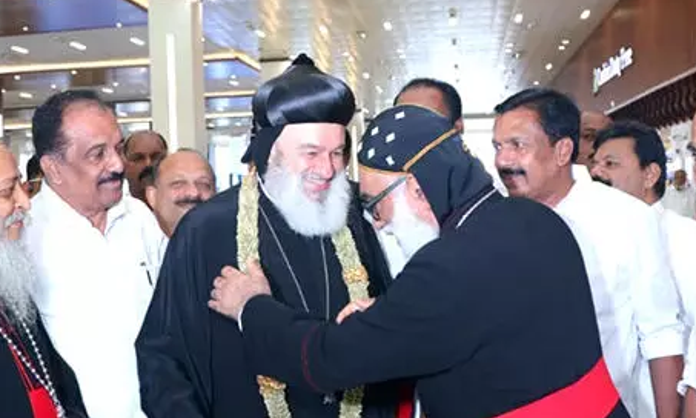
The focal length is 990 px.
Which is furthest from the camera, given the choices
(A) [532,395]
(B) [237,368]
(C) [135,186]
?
(C) [135,186]

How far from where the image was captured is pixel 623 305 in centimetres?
345

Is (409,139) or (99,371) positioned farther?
(99,371)

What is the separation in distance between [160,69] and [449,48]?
9244mm

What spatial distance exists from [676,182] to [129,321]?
9.25 meters

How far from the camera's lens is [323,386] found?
2.09 m

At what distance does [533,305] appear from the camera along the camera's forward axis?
81.6 inches

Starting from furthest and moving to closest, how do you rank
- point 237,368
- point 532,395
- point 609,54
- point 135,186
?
point 609,54, point 135,186, point 237,368, point 532,395

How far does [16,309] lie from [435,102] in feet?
7.09

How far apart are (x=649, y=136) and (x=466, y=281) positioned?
3.29 meters

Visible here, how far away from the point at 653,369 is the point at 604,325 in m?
0.22

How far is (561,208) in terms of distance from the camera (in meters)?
3.55

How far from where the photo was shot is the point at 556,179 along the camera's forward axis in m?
3.53

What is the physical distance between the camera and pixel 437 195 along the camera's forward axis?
2.24 metres

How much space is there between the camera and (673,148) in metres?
12.4

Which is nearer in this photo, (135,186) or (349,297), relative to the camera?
(349,297)

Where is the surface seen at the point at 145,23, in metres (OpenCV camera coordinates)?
(-3.53, -3.21, 17.50)

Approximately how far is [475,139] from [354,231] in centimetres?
3516

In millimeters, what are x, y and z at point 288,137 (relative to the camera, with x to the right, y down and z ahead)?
(-160, -189, 2665)

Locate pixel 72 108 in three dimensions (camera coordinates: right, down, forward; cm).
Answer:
(-83, -30, 301)

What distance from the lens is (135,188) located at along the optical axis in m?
5.82

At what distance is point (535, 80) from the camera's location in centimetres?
2823

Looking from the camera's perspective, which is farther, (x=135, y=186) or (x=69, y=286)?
(x=135, y=186)
